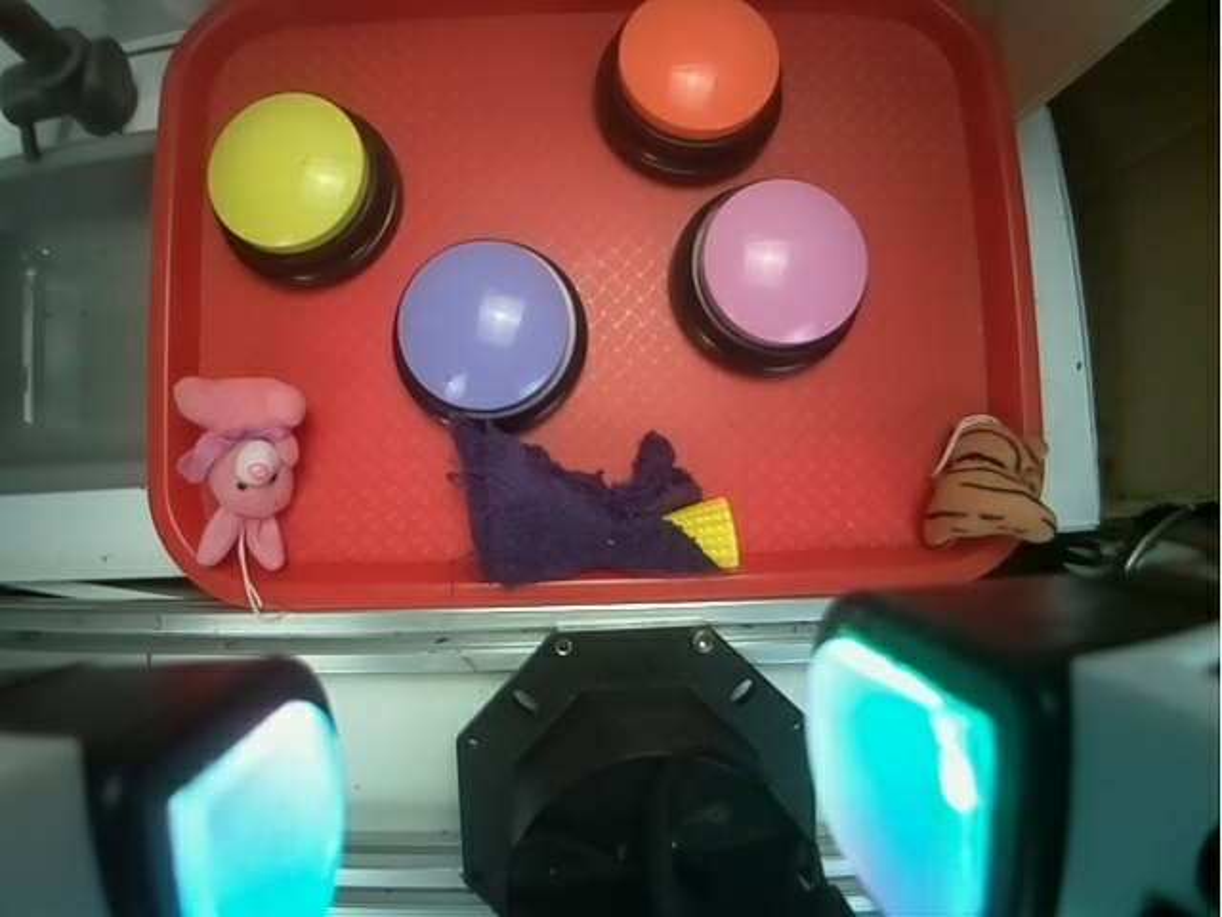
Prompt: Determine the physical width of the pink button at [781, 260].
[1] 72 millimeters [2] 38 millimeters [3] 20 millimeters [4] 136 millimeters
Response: 1

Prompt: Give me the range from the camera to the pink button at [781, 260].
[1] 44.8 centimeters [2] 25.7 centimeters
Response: 2

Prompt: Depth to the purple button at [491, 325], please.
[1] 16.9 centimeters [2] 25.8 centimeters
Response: 2

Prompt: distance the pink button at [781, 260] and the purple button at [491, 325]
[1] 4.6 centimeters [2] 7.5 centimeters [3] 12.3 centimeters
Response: 3

